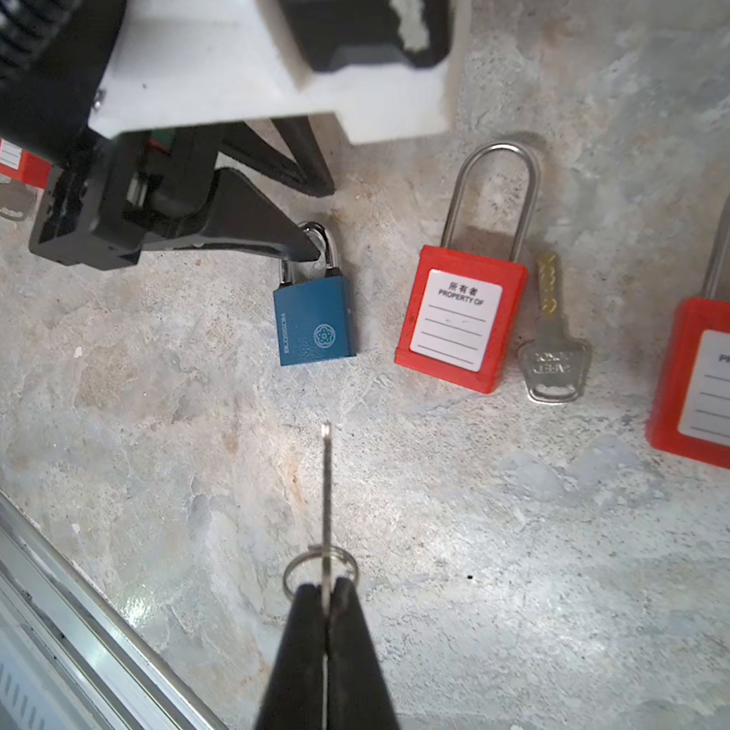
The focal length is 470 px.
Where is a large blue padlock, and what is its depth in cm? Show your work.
Position in the image: (311, 305)
Edge pixels: (274, 296), (346, 287)
Apparent size = sqrt((346 - 274)**2 + (296 - 287)**2) = 73 px
True size ~ 3.5 cm
Depth = focal length * true size / apparent size = 470 * 3.5 / 73 = 22.5 cm
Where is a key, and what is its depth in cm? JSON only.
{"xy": [556, 358], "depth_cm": 17.6}
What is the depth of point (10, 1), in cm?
8.1
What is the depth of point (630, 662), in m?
0.168
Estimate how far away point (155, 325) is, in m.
0.284
